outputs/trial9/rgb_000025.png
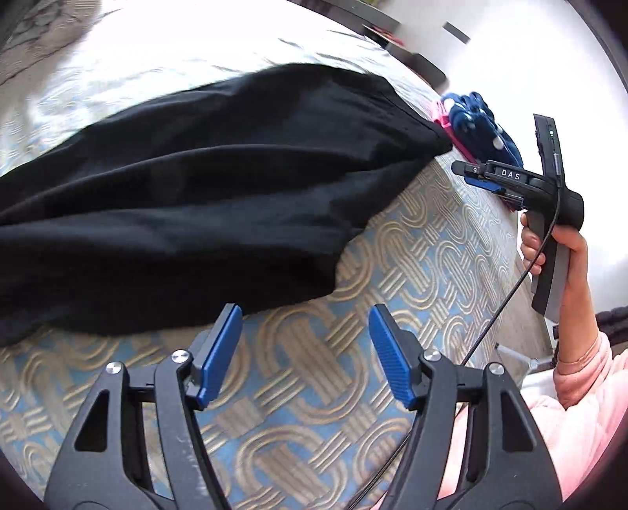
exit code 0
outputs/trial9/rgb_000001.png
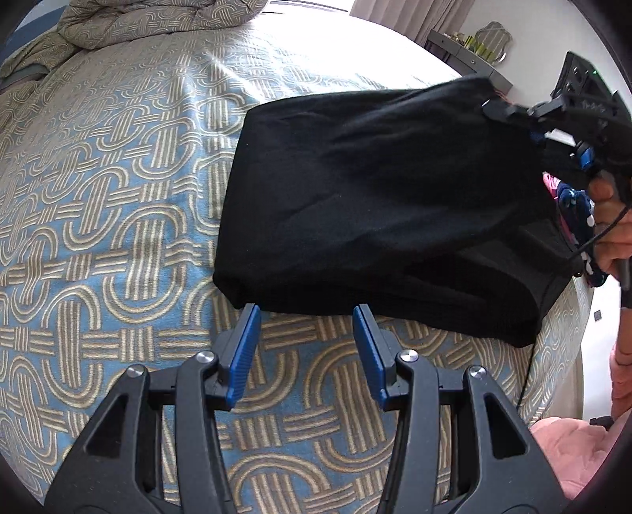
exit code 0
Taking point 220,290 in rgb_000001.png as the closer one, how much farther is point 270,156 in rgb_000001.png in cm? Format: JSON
{"result_cm": 4}
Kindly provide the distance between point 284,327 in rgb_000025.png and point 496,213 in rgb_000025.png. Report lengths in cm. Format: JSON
{"result_cm": 52}
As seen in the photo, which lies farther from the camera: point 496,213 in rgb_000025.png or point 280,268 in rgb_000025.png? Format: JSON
{"result": "point 496,213 in rgb_000025.png"}
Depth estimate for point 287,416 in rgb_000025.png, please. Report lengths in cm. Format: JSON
{"result_cm": 12}
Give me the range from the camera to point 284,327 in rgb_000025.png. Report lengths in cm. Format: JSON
{"result_cm": 15}
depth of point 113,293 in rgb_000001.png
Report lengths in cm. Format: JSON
{"result_cm": 12}
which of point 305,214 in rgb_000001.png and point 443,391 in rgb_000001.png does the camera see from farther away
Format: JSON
{"result": "point 305,214 in rgb_000001.png"}
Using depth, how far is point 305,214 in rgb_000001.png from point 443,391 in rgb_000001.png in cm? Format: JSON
{"result_cm": 13}
